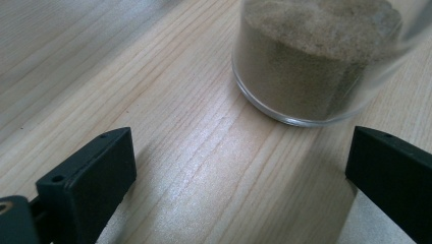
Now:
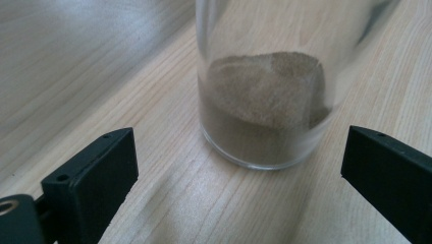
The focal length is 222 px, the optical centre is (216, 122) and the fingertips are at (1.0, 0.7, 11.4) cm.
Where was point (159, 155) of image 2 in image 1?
[185, 110]
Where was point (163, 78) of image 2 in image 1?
[185, 30]
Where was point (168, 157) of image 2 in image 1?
[195, 113]
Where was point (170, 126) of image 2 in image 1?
[196, 80]
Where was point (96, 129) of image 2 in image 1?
[111, 82]
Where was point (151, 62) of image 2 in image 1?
[168, 15]
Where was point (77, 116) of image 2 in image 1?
[90, 69]
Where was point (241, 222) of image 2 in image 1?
[279, 184]
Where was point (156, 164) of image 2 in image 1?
[181, 120]
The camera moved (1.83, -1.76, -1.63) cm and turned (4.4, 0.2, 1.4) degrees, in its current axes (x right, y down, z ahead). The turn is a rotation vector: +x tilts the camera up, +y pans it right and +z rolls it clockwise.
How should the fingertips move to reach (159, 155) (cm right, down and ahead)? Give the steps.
Match in image 1: (185, 110)
Lens distortion: small
With the camera's turn undone = (185, 110) rotated by (-4.4, -0.2, -1.4) degrees = (184, 128)
Disparity in y = 128 - 155 = -27 px
Pixels from centre = 128 - 122 = 6 px
Depth = (focal length * move down - pixels from centre * move ahead) / disparity = (222 * (-1.76) - 6 * (-1.63)) / (-27) = (-390.72 - (-9.78)) / (-27) = -380.94 / (-27) = 14.1 cm
Right of the camera = (x - centre x) * depth / focal length = (159 - 216) * 14.1 / 222 = -3.6 cm
Down from the camera = (y - centre y) * depth / focal length = (155 - 122) * 14.1 / 222 = 2.1 cm
Offset = (right, down, depth) - fingertips = (-3.6, 2.1, 14.1) - (1.0, 0.7, 11.4) = (-4.6, 1.4, 2.7) cm
Between the fingers? no
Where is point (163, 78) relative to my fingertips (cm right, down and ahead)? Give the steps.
Match in image 1: (185, 30)
Lens distortion: small
With the camera's turn undone = (185, 30) rotated by (-4.4, -0.2, -1.4) degrees = (183, 50)
Disparity in y = 50 - 78 = -28 px
Pixels from centre = 50 - 122 = -72 px
Depth = (focal length * move down - pixels from centre * move ahead) / disparity = (222 * (-1.76) - (-72) * (-1.63)) / (-28) = (-390.72 - 117.36) / (-28) = -508.08 / (-28) = 18.1 cm
Right of the camera = (x - centre x) * depth / focal length = (163 - 216) * 18.1 / 222 = -4.3 cm
Down from the camera = (y - centre y) * depth / focal length = (78 - 122) * 18.1 / 222 = -3.6 cm
Offset = (right, down, depth) - fingertips = (-4.3, -3.6, 18.1) - (1.0, 0.7, 11.4) = (-5.3, -4.3, 6.7) cm
Between the fingers? no
